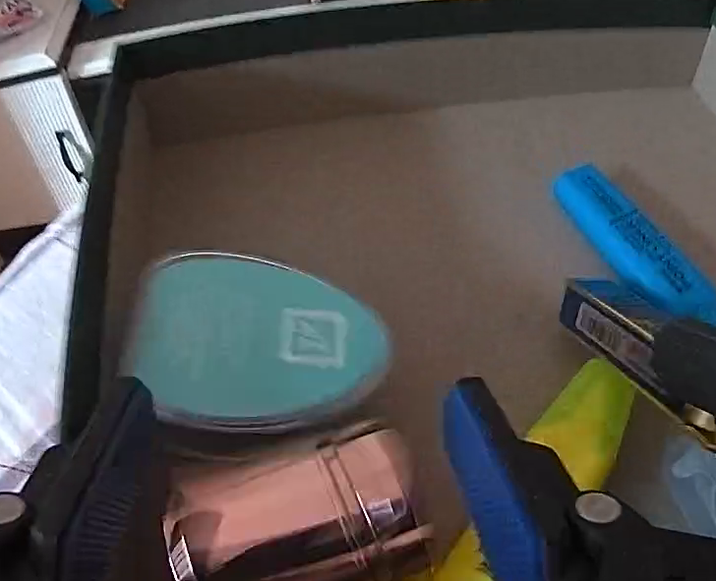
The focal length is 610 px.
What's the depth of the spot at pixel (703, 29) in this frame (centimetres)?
~24 centimetres

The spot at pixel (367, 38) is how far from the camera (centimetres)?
~23 centimetres

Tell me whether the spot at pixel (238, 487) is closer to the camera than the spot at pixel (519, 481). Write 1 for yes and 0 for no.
0

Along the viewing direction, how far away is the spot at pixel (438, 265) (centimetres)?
~21 centimetres

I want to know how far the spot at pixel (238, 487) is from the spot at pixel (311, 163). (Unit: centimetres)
~15 centimetres

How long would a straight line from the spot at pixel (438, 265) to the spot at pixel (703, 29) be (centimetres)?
~19 centimetres

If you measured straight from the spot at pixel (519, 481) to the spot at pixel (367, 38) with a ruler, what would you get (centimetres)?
~19 centimetres

